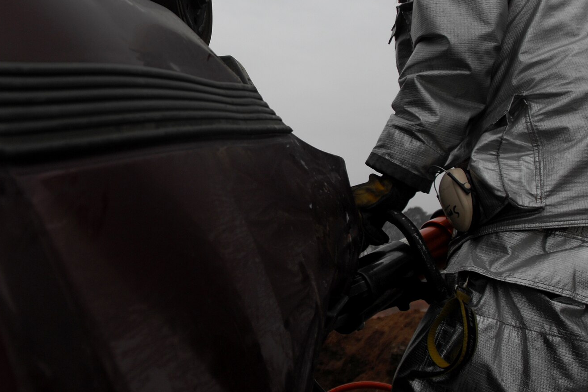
- camera range to the sleeve cuff seen at (398, 173) (meters): 1.28
- camera range to the pocket flap seen at (555, 265) (meters): 1.13
- camera range to the work glove seen at (379, 204) (meters): 1.28
- camera range to the spot at (26, 81) (meters): 0.71
- camera range to the spot at (532, 132) (meters): 1.20
